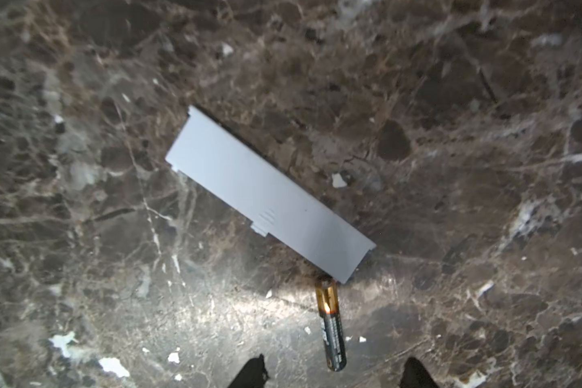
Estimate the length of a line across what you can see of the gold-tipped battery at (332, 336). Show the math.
Real span ~ 4.6 cm
Endpoints: (325, 276), (337, 371)
Span in pixels = sqrt((337 - 325)**2 + (371 - 276)**2) = 96 px
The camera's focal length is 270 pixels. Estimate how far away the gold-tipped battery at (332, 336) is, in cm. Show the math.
Distance = focal length * real span / span in pixels = 270 * 4.6 / 96 = 12.9 cm
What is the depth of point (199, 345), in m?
0.135
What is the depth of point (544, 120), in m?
0.131
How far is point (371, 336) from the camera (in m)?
0.145
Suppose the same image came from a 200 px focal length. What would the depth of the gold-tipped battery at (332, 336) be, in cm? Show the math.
Distance = focal length * real span / span in pixels = 200 * 4.6 / 96 = 9.6 cm
